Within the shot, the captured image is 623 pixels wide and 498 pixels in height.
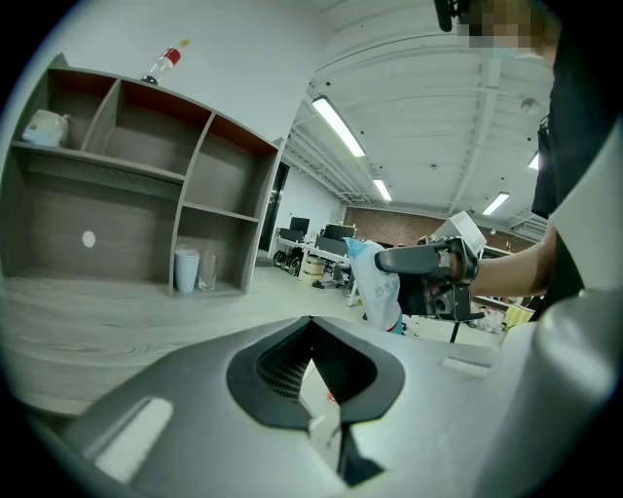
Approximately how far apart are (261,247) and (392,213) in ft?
14.31

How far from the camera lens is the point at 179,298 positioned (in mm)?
337

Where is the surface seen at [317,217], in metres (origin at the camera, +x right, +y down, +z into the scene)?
(0.235, -0.916, 4.713)

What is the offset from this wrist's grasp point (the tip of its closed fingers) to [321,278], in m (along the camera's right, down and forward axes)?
(0.247, 0.711, 3.211)

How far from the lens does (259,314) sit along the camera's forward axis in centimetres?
41.1

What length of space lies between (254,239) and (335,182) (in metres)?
4.39

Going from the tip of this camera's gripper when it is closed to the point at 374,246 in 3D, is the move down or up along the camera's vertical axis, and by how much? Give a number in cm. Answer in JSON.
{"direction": "up", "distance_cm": 5.2}

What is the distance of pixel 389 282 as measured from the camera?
0.17 m

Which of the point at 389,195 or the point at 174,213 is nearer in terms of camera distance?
the point at 174,213

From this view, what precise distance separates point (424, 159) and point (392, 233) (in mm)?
2801

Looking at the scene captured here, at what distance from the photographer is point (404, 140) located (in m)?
1.93

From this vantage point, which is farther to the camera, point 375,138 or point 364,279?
point 375,138

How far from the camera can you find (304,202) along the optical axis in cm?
424.5

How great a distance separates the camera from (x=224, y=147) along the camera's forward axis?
0.44 metres

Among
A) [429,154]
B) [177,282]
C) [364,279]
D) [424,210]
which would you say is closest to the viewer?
[364,279]

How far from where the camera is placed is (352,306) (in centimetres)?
234.6

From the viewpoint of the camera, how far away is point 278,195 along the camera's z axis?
3.71 metres

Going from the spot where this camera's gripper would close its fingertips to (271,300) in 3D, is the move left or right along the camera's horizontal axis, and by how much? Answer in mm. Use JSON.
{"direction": "left", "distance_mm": 156}

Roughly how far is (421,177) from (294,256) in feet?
11.75

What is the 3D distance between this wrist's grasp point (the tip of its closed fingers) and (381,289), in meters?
0.09

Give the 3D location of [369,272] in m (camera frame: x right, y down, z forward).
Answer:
(0.071, 0.033, 0.169)

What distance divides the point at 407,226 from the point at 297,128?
427.2 cm

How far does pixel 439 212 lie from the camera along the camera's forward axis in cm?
372.3

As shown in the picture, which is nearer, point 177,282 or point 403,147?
point 177,282

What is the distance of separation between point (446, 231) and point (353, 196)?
529.8 cm

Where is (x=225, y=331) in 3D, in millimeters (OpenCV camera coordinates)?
(-204, 206, 294)

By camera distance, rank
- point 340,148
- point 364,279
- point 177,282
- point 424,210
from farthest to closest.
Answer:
1. point 424,210
2. point 340,148
3. point 177,282
4. point 364,279
